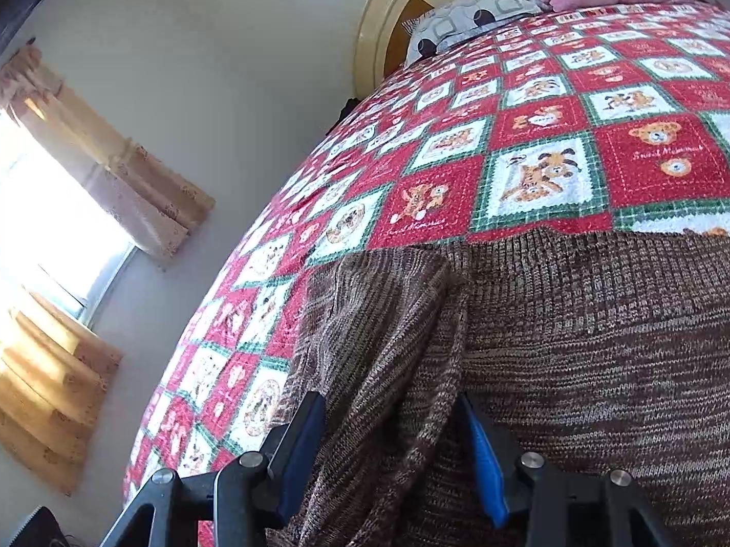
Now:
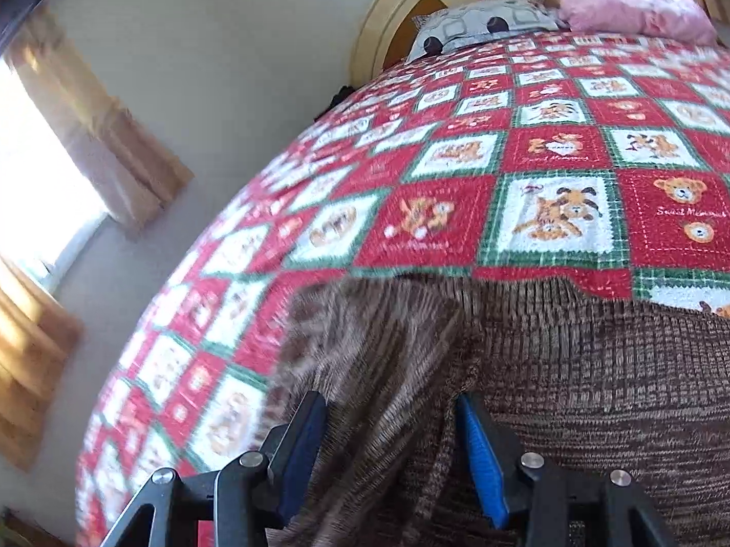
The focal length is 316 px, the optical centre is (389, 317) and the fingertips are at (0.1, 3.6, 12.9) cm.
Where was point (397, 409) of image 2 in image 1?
[392, 345]
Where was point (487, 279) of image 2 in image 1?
[478, 242]
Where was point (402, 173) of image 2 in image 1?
[403, 167]
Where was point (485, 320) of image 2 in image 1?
[476, 274]
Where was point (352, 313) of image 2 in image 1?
[356, 279]
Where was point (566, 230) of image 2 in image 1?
[548, 188]
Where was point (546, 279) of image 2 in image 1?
[529, 232]
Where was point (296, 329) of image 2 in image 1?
[312, 304]
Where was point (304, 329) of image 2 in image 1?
[318, 302]
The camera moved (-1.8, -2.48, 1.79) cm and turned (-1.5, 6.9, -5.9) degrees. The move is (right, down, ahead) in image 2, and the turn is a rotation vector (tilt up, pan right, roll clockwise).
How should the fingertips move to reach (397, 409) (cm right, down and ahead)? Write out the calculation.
In image 1: (392, 345)
Lens distortion: small
Corrected for the turn = (392, 345) rotated by (1.5, -6.9, 5.9) degrees = (351, 335)
Shift in y = 335 - 409 = -74 px
Pixels from centre = 335 - 317 = 18 px
Depth = (focal length * move down - pixels from centre * move ahead) / shift = (316 * (-2.48) - 18 * 1.79) / (-74) = (-783.68 - 32.22) / (-74) = -815.9 / (-74) = 11.0 cm
Right of the camera = (x - centre x) * depth / focal length = (397 - 389) * 11.0 / 316 = 0.3 cm
Down from the camera = (y - centre y) * depth / focal length = (409 - 317) * 11.0 / 316 = 3.2 cm
Offset = (right, down, depth) - fingertips = (0.3, 3.2, 11.0) - (0.1, 3.6, 12.9) = (0.2, -0.4, -1.9) cm
If I closed now, would that point be between the fingertips? yes
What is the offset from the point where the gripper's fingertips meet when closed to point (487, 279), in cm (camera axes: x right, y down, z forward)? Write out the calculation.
In image 1: (478, 242)
Lens distortion: small
Corrected for the turn = (478, 242) rotated by (1.5, -6.9, 5.9) degrees = (446, 243)
Shift in x = 446 - 487 = -41 px
Pixels from centre = 446 - 389 = 57 px
Depth = (focal length * move right - pixels from centre * move ahead) / shift = (316 * (-1.8) - 57 * 1.79) / (-41) = (-568.8 - 102.03) / (-41) = -670.83 / (-41) = 16.4 cm
Right of the camera ≈ 5.3 cm
Down from the camera ≈ -2.1 cm
Offset = (right, down, depth) - fingertips = (5.3, -2.1, 16.4) - (0.1, 3.6, 12.9) = (5.2, -5.7, 3.5) cm
If I closed now, would that point be between the fingertips? no
